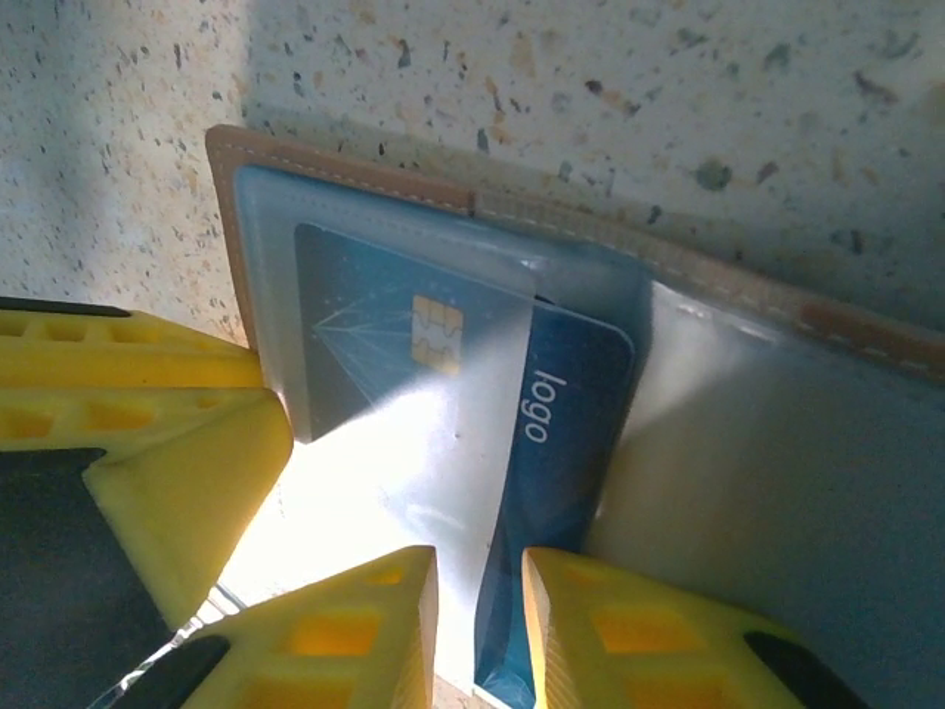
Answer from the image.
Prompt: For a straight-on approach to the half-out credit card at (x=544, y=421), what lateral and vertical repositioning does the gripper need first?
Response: 0.8 cm to the right / 3.1 cm up

